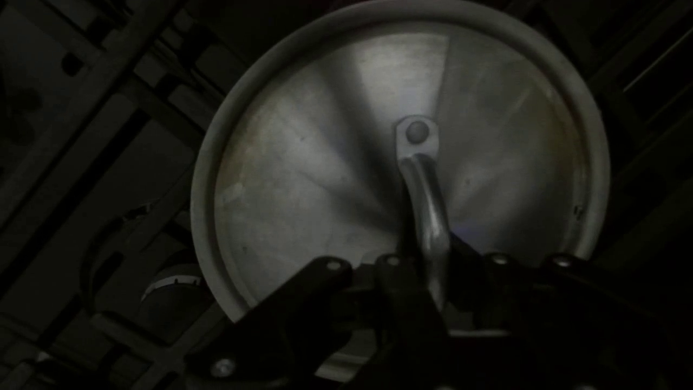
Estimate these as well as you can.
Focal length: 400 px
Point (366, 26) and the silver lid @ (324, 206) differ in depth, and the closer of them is point (366, 26).
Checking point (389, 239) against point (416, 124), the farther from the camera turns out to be point (416, 124).
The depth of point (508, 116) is 16.9 centimetres.
